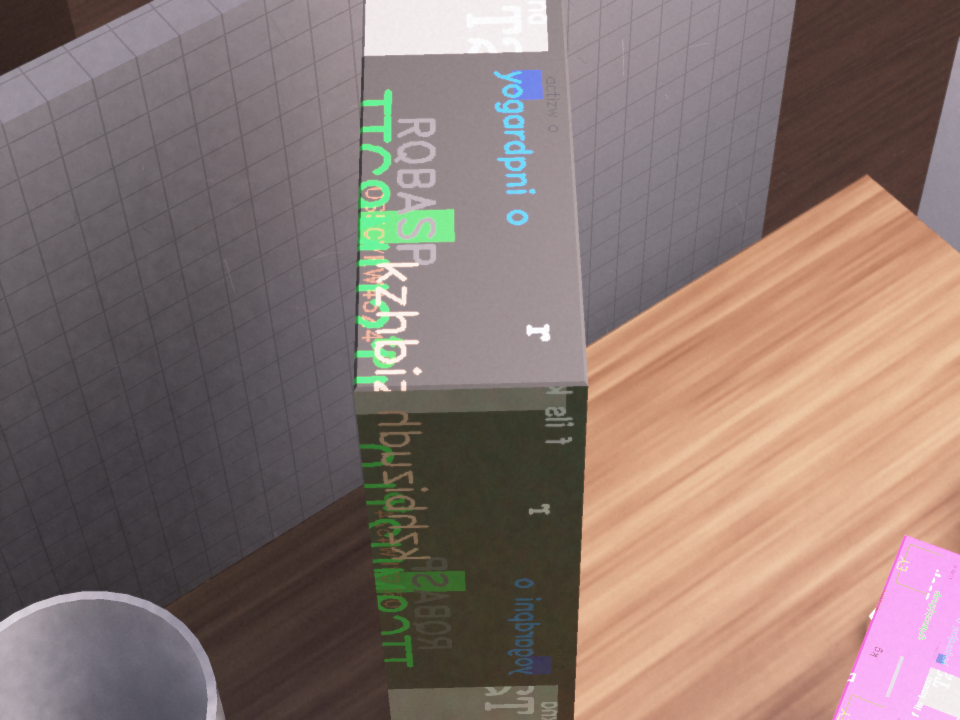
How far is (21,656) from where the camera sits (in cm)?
67.8

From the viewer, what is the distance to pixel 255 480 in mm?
897

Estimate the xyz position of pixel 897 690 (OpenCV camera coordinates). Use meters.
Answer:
(0.129, 0.102, 0.619)

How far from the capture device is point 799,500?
2.653 ft

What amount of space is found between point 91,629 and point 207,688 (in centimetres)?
5.9

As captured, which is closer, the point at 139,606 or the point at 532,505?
the point at 532,505

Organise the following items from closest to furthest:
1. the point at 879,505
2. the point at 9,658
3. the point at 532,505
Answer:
the point at 532,505 → the point at 9,658 → the point at 879,505

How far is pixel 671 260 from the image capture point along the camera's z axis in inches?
39.41

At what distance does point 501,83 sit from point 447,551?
123 millimetres

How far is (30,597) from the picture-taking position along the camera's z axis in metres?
0.848

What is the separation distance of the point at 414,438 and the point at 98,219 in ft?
0.904

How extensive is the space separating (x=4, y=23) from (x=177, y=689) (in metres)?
1.106

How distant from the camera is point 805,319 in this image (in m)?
0.864

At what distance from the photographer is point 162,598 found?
91.3 cm

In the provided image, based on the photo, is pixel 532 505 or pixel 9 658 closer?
pixel 532 505

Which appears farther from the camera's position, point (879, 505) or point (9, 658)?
point (879, 505)

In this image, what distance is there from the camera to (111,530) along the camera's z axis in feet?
2.796

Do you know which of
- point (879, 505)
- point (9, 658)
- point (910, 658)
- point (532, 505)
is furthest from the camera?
point (879, 505)

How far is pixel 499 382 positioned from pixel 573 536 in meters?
0.069

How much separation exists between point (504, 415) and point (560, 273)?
0.125 feet

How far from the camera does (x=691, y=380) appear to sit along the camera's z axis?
84.6 centimetres

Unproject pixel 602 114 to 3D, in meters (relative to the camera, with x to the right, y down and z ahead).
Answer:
(0.053, -0.107, 0.876)

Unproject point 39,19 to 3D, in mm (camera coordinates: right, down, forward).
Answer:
(-376, -291, 1715)
